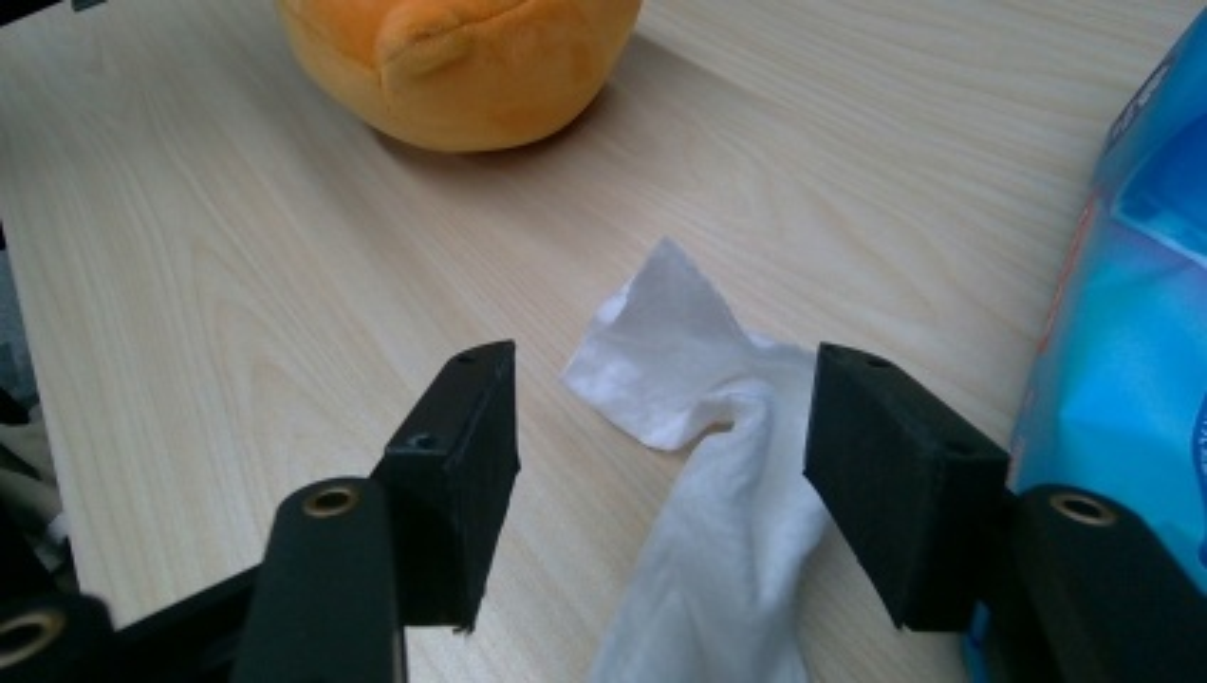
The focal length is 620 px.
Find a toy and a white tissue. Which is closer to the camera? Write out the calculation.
Toy: at (468, 75), depth ≈ 19.7 cm
White tissue: at (676, 374), depth ≈ 16.7 cm
Depths: 16.7 < 19.7
Answer: white tissue
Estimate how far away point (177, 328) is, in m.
0.23
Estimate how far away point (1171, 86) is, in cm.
15.4
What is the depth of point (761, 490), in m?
0.14
